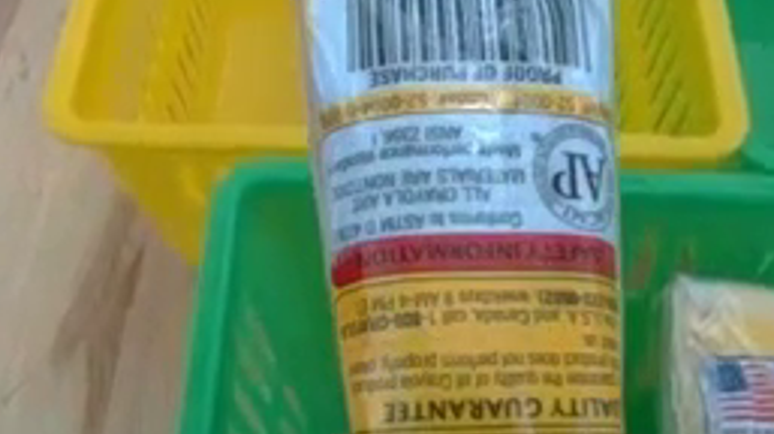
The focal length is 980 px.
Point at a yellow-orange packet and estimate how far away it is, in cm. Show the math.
Pixel: (456, 34)
Edges: (351, 401), (619, 392)
Size in the image = √((619 - 351)² + (401 - 392)²) = 268 px
Real size ≈ 2.5 cm
Distance from the camera = focal length · real size / size in the image = 980 · 2.5 / 268 = 9.1 cm
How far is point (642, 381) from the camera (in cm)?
17.7
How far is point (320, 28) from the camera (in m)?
0.09
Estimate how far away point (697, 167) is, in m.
0.15
